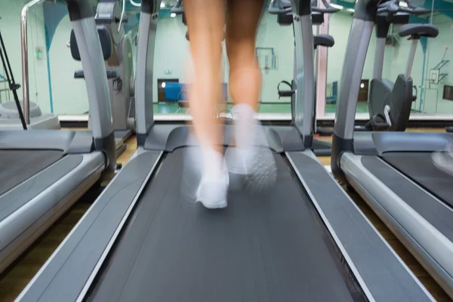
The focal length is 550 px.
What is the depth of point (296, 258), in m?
1.806
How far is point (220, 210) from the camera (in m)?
2.042
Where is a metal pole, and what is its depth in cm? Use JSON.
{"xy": [411, 57], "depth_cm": 319.6}
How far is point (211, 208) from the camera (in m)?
2.044
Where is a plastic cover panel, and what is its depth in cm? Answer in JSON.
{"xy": [185, 140], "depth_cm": 274.6}
